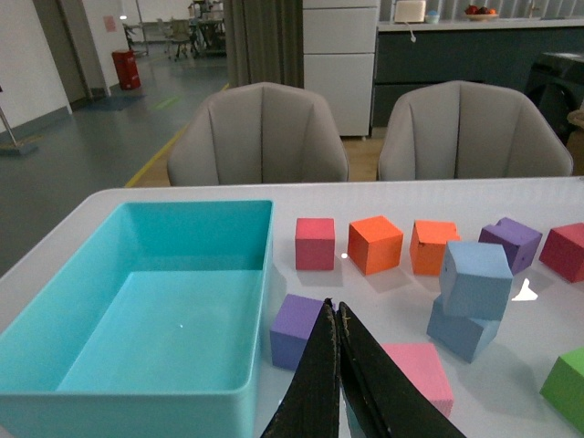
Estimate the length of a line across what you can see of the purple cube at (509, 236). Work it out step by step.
Real size ≈ 7.2 cm
Edges: (496, 224), (532, 259)
Size in the image = √((532 − 496)² + (259 − 224)²) = 50 px
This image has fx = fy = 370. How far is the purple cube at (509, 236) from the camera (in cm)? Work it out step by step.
Depth = focal length × real size ÷ size in the image = 370 × 7.2 ÷ 50 = 53.3 cm
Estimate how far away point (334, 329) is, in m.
0.085
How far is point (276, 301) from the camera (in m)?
0.507
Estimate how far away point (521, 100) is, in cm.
97.4
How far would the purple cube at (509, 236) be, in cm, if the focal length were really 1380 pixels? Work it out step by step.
Depth = focal length × real size ÷ size in the image = 1380 × 7.2 ÷ 50 = 198.7 cm
